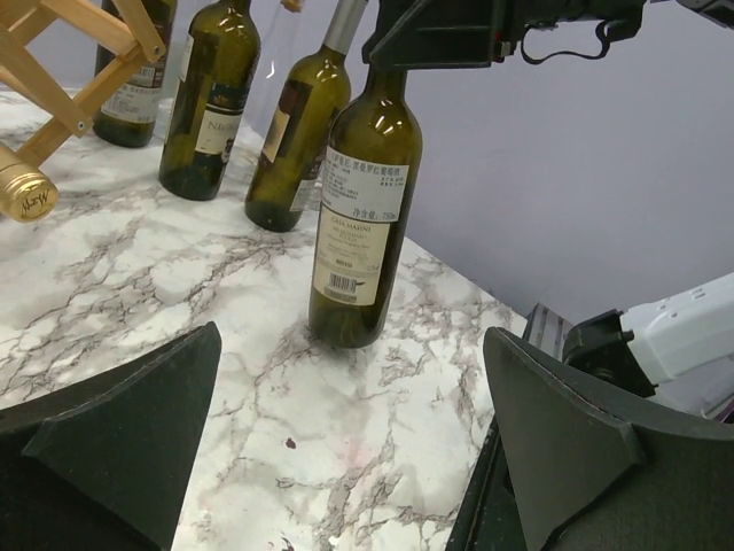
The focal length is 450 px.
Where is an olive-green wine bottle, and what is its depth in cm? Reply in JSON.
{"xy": [223, 46], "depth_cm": 45.6}
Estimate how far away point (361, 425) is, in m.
0.40
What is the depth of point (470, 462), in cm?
41.7
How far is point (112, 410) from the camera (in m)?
0.09
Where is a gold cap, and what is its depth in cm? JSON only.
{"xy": [29, 195], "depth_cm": 23.5}
